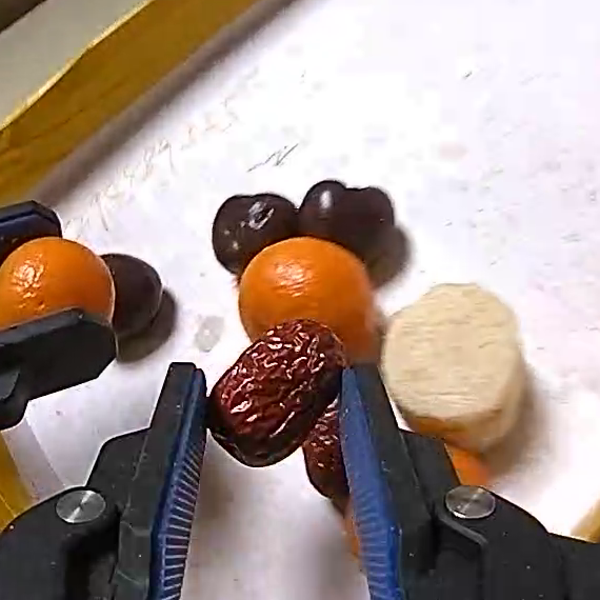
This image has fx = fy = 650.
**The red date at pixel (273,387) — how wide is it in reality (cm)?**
about 1.9 cm

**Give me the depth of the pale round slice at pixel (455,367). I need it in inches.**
about 5.1 in

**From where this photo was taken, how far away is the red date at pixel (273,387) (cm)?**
about 11.5 cm

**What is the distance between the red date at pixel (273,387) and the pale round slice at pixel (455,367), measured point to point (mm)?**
about 42 mm

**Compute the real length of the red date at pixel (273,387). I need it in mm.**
about 30 mm

